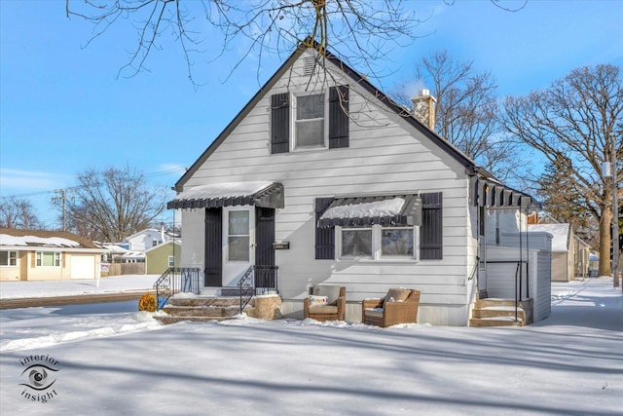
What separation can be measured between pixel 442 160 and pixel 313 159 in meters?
2.94

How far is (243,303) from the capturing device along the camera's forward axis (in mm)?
12539

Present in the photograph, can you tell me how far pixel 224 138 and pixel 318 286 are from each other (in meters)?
4.33

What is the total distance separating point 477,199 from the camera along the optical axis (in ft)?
38.8

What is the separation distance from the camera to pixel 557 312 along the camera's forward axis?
15.5 m

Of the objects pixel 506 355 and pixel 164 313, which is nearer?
pixel 506 355

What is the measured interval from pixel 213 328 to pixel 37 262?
115 feet

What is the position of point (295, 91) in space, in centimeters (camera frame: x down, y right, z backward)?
(-272, -37, -1347)

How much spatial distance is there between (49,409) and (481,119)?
31373mm

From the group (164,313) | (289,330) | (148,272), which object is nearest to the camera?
(289,330)

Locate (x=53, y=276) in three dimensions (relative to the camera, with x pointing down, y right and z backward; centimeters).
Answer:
(491, -1864, -4169)

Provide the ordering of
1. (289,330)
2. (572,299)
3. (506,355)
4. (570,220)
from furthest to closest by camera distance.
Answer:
(570,220) > (572,299) > (289,330) > (506,355)

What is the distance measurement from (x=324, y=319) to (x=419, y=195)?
329 cm

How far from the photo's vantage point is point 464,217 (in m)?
11.6

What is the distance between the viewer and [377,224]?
39.0ft

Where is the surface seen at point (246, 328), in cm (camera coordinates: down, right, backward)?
(227, -122, -1085)

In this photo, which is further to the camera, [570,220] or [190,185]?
[570,220]

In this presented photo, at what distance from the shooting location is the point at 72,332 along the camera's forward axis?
1060 cm

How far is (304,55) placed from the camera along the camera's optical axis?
13.3 metres

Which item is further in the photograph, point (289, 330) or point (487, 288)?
point (487, 288)

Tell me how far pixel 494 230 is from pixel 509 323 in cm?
394

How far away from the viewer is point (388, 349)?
28.3ft

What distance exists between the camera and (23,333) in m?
10.9
